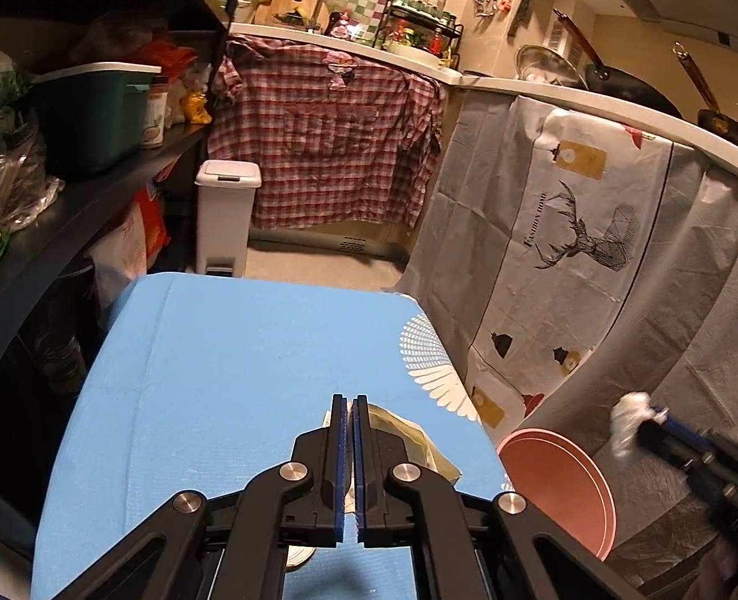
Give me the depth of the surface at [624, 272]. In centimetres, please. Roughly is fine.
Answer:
48 cm
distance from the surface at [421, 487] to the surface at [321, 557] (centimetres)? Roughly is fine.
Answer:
22 cm
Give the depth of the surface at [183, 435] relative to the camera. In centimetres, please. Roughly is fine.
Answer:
27 cm
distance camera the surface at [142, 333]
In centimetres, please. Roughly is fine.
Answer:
35 cm
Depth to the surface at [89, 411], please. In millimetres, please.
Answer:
238 mm
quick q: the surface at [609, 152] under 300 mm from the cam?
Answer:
Nope
